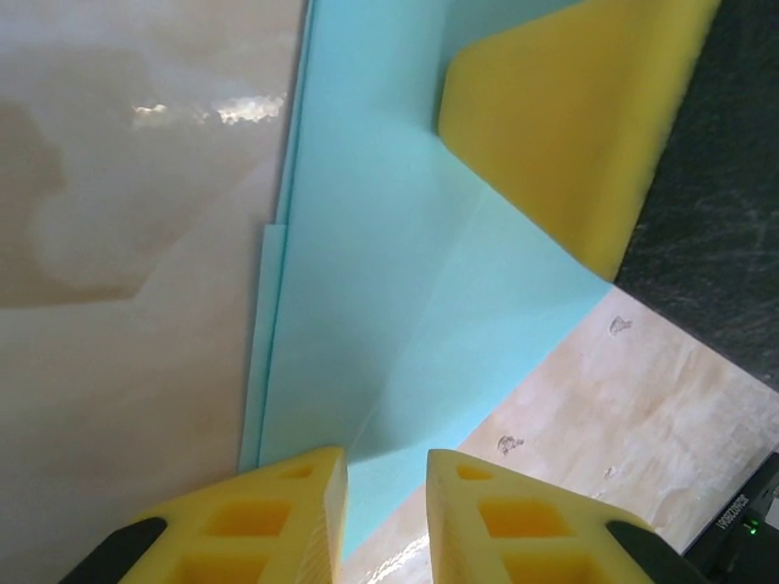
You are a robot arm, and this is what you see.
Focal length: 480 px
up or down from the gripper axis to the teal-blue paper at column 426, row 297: up
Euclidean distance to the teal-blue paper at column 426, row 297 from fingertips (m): 0.035
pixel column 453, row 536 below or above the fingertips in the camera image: below
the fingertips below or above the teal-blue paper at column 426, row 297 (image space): below
